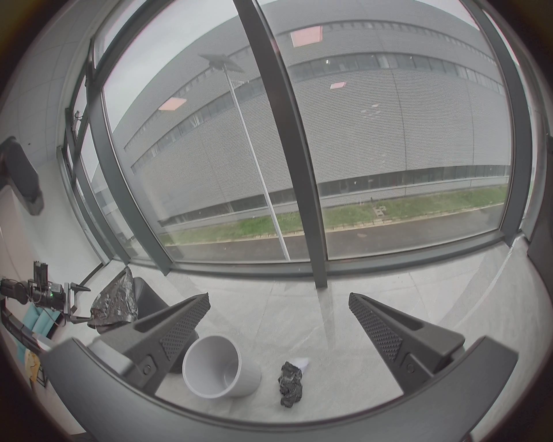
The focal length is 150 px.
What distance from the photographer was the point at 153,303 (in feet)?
1.43
